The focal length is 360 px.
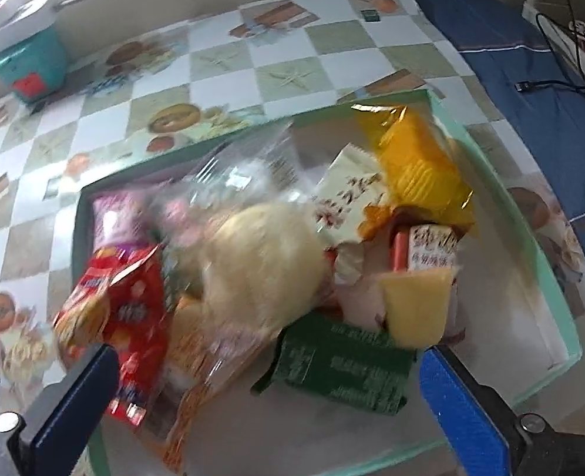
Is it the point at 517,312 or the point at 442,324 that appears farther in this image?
the point at 517,312

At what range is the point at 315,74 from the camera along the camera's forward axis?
32.3 cm

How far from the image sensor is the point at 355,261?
220mm

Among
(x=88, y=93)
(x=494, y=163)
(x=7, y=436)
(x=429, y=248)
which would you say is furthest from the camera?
(x=88, y=93)

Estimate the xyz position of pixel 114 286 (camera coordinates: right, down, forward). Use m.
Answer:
(-0.085, 0.023, 0.157)

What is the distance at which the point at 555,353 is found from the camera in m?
0.18

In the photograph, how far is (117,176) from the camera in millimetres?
248

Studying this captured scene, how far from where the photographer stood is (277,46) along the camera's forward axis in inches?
13.87

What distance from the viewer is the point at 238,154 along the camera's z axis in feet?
0.51

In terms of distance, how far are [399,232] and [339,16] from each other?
30.4 centimetres

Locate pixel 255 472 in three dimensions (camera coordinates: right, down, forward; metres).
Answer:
(-0.019, 0.133, 0.174)

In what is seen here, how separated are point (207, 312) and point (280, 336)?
0.05 meters

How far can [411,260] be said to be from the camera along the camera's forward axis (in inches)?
7.85

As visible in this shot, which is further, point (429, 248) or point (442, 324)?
point (429, 248)

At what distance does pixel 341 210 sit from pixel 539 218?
0.16m

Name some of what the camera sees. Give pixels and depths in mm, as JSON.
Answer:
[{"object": "box", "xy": [548, 272], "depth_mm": 187}, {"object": "snacks", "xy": [259, 260], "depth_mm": 146}]

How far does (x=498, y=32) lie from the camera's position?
359mm

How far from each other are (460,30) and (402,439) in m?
0.44
